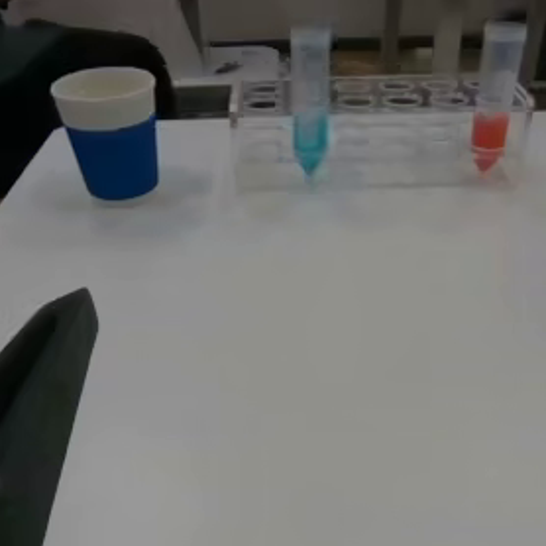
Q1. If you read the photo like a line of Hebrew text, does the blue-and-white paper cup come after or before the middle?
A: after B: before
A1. A

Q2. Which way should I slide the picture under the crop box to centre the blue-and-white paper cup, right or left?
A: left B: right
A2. B

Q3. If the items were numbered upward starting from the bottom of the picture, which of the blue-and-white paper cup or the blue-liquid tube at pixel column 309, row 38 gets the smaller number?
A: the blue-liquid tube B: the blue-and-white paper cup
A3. B

